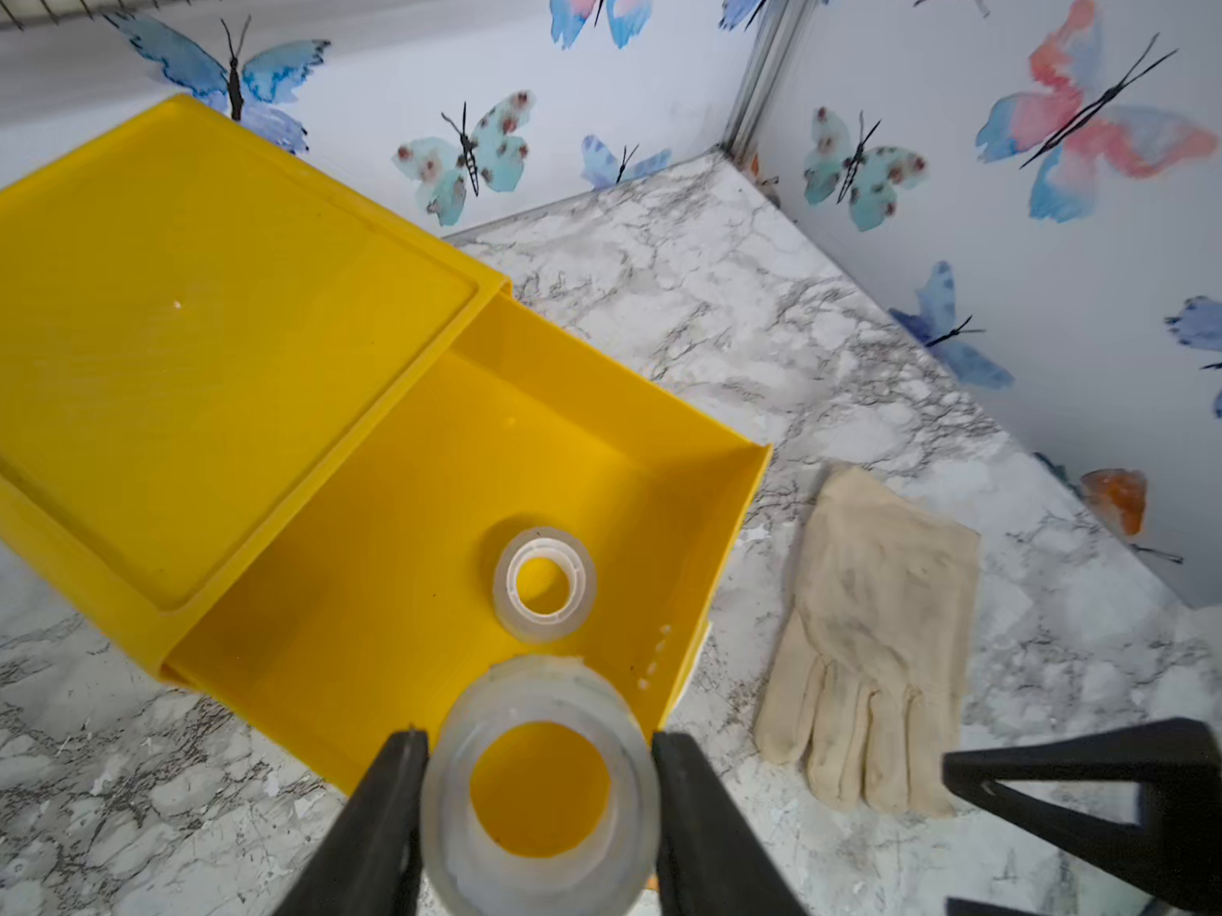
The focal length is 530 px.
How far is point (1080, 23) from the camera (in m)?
0.427
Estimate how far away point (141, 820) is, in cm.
31.4
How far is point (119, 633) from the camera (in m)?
0.156
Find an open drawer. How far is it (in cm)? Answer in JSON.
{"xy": [409, 482], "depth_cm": 25.8}
